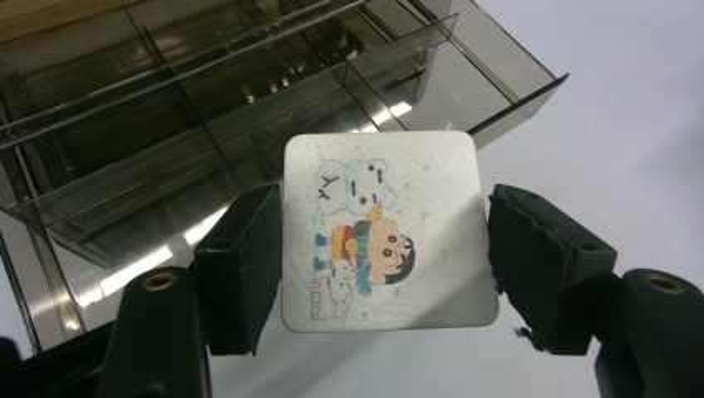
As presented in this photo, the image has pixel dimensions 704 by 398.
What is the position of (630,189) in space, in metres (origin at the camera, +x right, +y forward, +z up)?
(0.196, 0.252, 0.007)

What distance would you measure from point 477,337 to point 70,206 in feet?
0.683

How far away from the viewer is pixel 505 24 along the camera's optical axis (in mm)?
325

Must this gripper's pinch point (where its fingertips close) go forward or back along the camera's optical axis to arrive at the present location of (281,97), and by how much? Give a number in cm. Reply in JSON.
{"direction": "forward", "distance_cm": 6.1}

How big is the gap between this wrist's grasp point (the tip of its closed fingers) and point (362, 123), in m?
0.143

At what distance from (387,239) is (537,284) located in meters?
0.034

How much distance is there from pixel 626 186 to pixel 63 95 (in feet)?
1.240

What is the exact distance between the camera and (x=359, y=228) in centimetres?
8.9

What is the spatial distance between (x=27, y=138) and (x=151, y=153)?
41 millimetres

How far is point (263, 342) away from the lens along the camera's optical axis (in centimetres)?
19.1

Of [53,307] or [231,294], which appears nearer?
[231,294]

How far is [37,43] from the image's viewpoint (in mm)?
212

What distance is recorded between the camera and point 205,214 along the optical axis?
8.60 inches

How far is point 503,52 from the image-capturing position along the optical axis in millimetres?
179

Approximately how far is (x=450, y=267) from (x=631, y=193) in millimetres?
240

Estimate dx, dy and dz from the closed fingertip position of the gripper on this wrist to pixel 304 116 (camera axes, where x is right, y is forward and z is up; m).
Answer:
(-0.036, 0.086, 0.053)

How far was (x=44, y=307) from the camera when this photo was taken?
126 millimetres

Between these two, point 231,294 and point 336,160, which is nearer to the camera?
point 231,294

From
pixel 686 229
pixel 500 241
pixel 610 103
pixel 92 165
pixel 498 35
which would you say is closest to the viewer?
pixel 500 241

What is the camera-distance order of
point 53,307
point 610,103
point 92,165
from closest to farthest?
point 53,307, point 92,165, point 610,103

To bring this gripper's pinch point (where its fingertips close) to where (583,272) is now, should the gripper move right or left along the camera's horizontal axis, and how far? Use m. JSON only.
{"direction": "right", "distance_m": 0.032}

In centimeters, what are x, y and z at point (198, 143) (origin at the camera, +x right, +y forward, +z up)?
(-7.2, 16.8, 2.6)

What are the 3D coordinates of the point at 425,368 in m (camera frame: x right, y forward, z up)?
(0.039, 0.191, -0.090)

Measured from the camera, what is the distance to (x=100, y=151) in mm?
218

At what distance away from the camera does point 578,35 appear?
1.067 ft

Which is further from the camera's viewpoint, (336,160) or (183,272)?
(336,160)

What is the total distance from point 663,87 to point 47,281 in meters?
0.431
